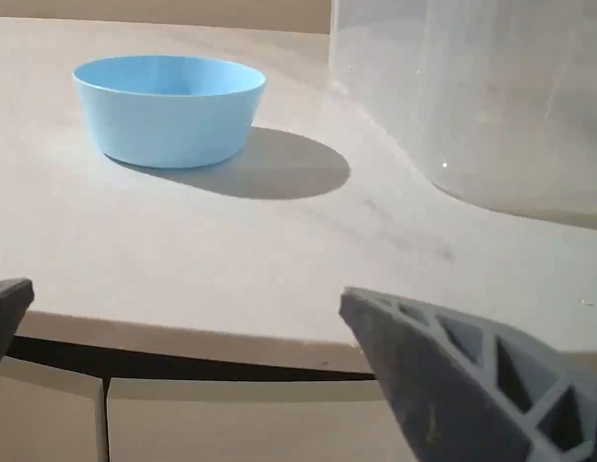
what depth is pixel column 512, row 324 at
18.7 cm
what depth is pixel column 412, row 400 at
9.4 cm
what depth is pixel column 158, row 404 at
15.7 cm
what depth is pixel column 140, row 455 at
16.4 cm
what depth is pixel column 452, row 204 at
27.5 cm
